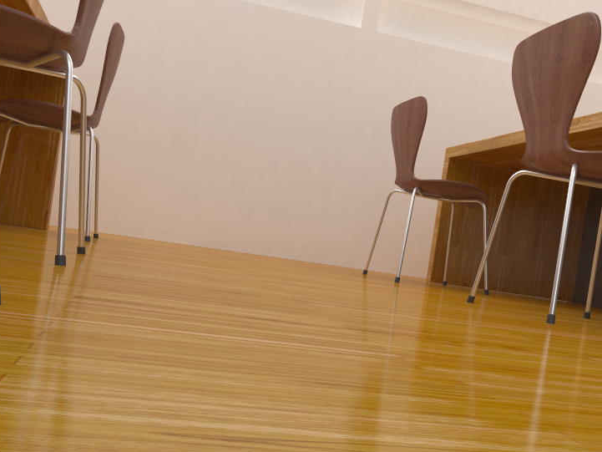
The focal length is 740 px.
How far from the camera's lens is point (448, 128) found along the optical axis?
389cm

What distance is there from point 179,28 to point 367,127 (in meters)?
1.03

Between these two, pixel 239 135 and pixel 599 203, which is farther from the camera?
pixel 239 135

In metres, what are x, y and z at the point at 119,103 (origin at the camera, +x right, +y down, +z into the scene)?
(-0.84, -0.57, 3.55)

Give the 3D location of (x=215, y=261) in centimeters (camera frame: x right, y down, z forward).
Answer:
(-26, 11, 223)

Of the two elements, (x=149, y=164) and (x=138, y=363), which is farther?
(x=149, y=164)

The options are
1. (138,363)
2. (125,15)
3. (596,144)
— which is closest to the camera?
(138,363)

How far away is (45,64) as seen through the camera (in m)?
1.44

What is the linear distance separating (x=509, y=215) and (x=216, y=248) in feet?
4.62

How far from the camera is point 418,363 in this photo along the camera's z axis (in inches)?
26.4

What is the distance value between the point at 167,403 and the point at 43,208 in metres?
2.52

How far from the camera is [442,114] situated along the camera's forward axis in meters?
3.88

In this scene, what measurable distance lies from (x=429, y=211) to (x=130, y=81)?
1.62 metres

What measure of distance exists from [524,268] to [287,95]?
143 centimetres

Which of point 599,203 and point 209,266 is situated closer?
point 209,266

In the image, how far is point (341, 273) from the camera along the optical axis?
275 cm

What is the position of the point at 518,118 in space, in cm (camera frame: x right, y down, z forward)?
(118, -58, 397)

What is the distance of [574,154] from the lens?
5.44 feet

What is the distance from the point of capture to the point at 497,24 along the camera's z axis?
4170mm

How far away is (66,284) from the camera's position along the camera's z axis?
93 centimetres

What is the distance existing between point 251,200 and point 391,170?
2.43 feet

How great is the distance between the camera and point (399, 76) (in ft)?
12.6

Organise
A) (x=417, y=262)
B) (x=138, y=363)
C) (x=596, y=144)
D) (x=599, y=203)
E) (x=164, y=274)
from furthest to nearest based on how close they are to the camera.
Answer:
(x=417, y=262) > (x=599, y=203) > (x=596, y=144) > (x=164, y=274) > (x=138, y=363)
